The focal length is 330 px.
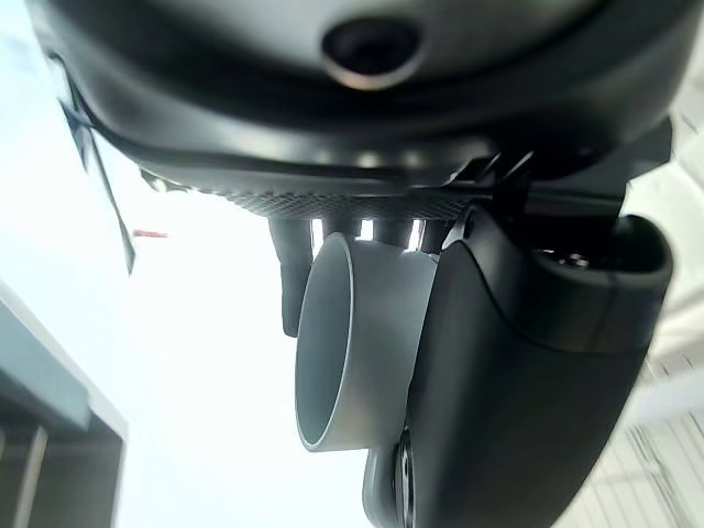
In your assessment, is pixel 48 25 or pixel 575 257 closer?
pixel 48 25

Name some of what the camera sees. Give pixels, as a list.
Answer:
- mug (359, 342)

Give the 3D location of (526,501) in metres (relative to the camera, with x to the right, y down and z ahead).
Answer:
(0.035, 0.049, 0.073)

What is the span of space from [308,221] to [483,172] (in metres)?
0.07

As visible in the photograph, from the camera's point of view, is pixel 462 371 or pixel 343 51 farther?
pixel 462 371

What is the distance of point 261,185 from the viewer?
2.54 inches

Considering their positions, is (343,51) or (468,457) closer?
(343,51)

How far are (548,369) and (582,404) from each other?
0.01 m

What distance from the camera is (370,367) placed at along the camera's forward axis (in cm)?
10.0

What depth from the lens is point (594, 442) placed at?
0.07m

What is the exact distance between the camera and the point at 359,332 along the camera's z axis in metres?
0.10

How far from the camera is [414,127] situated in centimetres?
5.3

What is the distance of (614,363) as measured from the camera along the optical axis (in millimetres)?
61

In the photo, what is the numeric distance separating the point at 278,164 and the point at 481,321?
47 mm

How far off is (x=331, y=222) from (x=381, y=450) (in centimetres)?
7.3

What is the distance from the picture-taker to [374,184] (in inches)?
2.45

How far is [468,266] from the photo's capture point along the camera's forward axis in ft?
0.22

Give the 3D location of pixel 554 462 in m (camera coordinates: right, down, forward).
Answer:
(0.038, 0.038, 0.068)
